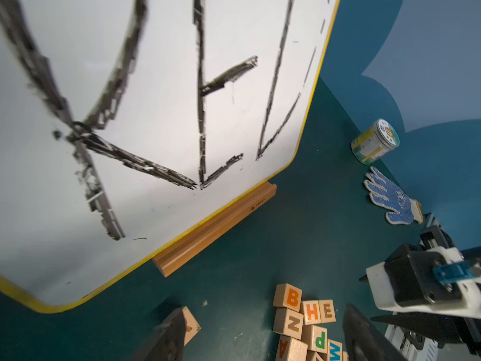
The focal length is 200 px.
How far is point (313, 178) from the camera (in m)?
0.439
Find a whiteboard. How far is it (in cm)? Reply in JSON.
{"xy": [129, 137], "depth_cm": 12.9}
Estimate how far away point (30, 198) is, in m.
0.109
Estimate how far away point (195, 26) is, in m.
0.123
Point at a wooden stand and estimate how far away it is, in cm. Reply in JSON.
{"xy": [187, 247], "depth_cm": 22.3}
